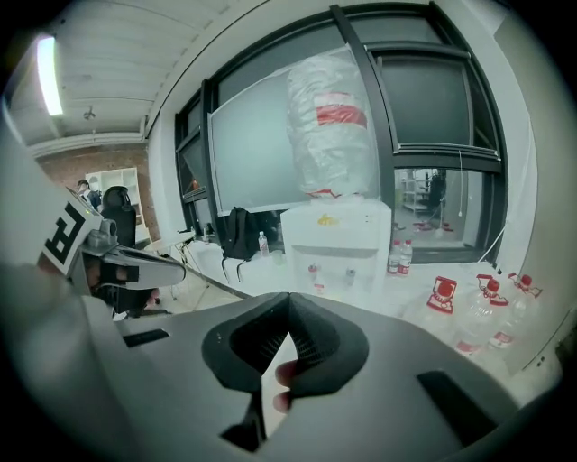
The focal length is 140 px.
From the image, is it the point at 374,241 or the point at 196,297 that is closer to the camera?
the point at 374,241

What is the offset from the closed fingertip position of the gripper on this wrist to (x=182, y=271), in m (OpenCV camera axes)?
(-0.140, 0.008, 0.045)

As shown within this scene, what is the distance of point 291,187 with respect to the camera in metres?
1.06

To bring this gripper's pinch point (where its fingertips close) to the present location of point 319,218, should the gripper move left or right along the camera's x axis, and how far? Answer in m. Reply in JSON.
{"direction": "right", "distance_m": 0.082}

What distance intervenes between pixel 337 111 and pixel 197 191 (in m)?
1.89

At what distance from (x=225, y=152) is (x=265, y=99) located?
0.67 meters

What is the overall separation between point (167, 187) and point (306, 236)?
243.3 cm

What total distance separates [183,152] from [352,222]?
2573mm

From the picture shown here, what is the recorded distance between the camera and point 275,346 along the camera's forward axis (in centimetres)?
7.8

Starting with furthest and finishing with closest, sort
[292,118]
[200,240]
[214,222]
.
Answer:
[200,240] → [214,222] → [292,118]

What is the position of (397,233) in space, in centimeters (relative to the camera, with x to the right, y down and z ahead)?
(73.6, 5.1, 80.6)

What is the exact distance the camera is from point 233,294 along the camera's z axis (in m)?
1.24

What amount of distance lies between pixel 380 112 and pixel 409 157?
314mm

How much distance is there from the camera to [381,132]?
61.3 cm

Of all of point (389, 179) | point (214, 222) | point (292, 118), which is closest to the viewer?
point (292, 118)

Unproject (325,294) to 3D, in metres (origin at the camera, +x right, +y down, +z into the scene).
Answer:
(0.121, 0.244, 0.446)

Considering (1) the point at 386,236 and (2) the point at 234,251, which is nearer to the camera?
(1) the point at 386,236

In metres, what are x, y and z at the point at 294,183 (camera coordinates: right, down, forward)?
(0.027, -0.333, 1.046)

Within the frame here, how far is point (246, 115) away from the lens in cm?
105.2

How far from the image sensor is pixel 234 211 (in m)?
1.22

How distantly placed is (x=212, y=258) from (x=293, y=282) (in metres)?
1.15

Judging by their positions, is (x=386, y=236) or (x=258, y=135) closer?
(x=386, y=236)

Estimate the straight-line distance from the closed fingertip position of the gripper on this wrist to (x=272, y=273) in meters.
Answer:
0.86

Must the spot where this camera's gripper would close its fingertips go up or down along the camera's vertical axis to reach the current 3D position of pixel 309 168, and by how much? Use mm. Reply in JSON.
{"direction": "up", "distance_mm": 214}

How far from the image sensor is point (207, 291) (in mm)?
1283

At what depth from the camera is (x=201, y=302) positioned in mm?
1110

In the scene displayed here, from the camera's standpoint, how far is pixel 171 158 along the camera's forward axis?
1.66 m
